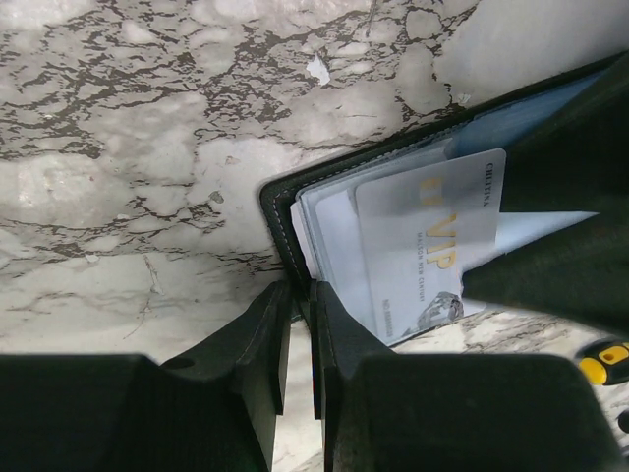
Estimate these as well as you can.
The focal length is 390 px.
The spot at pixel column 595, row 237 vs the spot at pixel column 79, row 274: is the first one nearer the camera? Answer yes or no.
yes
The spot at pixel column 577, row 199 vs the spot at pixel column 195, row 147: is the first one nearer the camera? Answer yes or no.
no
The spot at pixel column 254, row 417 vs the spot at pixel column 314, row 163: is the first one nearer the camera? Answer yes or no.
yes
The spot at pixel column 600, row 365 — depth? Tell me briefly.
I'd estimate 25.7 centimeters.
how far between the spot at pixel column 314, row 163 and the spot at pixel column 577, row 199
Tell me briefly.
9.7 centimeters
